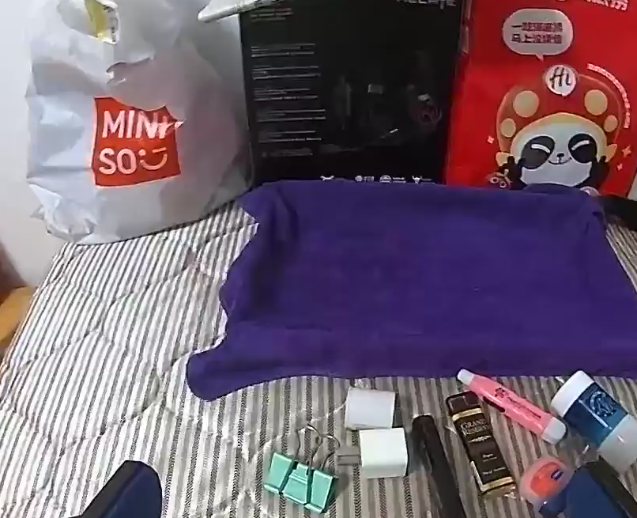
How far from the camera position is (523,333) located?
0.37 m

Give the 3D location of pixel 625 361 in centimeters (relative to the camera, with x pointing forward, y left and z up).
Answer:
(31.2, -23.4, -7.3)

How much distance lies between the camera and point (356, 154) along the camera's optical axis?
509mm

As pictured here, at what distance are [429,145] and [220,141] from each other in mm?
217

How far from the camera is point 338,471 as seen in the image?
0.959 ft

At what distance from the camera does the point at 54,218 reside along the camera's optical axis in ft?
1.58

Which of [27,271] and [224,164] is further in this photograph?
[27,271]

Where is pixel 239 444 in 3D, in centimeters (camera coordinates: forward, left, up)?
(31.1, 5.6, -12.5)

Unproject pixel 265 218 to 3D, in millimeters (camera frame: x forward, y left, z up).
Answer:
(449, 49, 38)

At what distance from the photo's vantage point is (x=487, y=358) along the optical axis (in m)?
0.33

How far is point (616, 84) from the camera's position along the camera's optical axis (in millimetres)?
418

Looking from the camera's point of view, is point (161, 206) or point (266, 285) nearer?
point (266, 285)

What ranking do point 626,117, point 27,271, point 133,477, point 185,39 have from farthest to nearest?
point 27,271 → point 626,117 → point 185,39 → point 133,477

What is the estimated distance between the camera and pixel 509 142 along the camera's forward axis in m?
0.47

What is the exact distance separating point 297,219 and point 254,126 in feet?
0.36

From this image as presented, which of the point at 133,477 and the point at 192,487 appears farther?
the point at 192,487

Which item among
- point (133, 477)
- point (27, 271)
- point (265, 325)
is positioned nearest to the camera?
point (133, 477)

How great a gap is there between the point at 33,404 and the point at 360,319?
28.6 centimetres

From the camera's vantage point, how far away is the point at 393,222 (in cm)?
48.2

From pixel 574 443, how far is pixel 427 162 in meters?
0.33

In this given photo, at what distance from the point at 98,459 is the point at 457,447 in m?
0.26

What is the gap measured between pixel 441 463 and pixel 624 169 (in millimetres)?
425

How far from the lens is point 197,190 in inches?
19.14
